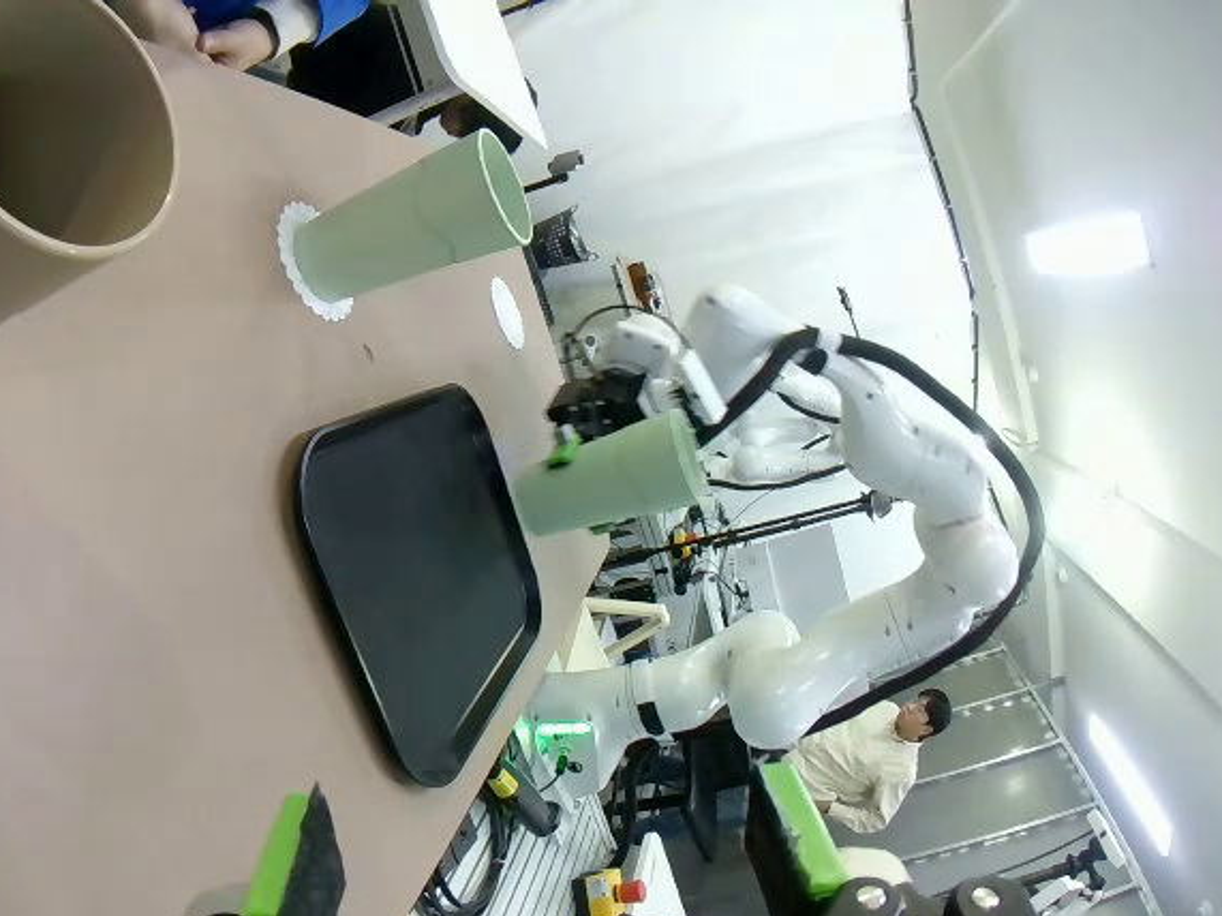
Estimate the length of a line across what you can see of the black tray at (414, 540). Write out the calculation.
Physical span ≈ 26.4 cm
Opposite edges: (371, 411), (479, 734)
Apparent span = √((479 - 371)² + (734 - 411)²) = 341 px
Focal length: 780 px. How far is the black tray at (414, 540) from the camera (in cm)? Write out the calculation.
Distance = focal length × physical span / apparent span = 780 × 26.4 / 341 = 60.4 cm
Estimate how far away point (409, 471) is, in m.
0.61
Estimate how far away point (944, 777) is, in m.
3.55
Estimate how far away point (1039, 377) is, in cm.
325.0
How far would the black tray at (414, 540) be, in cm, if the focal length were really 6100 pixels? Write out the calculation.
Distance = focal length × physical span / apparent span = 6100 × 26.4 / 341 = 472.3 cm
